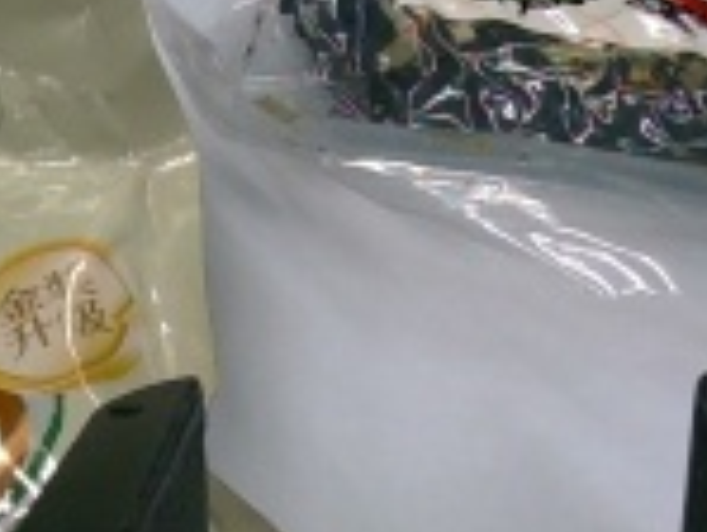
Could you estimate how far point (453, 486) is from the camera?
16.7cm

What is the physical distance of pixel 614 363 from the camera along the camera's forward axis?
0.187 meters

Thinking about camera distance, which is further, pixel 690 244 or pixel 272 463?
pixel 690 244

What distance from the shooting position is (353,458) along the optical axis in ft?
0.558

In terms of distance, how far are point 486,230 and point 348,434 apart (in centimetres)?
5.7

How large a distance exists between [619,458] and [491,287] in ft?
0.139

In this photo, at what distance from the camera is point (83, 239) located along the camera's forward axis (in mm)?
166

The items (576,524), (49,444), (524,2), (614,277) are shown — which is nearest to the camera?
(49,444)

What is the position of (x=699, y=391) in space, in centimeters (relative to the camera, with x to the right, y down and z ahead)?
(3.3, 1.2, 9.6)

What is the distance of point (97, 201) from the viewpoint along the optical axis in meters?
0.171

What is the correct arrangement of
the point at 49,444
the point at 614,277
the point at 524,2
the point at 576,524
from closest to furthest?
the point at 49,444, the point at 576,524, the point at 614,277, the point at 524,2

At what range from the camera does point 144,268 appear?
164mm

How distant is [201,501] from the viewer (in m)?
0.094

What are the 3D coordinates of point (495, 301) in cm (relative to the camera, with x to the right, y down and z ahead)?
(2.7, 0.7, 19.6)

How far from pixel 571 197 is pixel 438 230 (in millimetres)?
28

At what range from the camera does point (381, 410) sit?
17.7 cm

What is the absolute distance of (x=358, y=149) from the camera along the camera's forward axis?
7.79 inches

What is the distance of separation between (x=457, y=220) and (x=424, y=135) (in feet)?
0.060

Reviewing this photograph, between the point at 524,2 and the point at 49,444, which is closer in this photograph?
the point at 49,444

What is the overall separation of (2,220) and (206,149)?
0.060 m

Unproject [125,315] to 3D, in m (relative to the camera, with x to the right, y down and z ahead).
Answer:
(-0.035, 0.008, 0.158)

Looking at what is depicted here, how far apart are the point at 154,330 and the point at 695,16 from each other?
0.149m

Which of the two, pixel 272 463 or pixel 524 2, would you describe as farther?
pixel 524 2
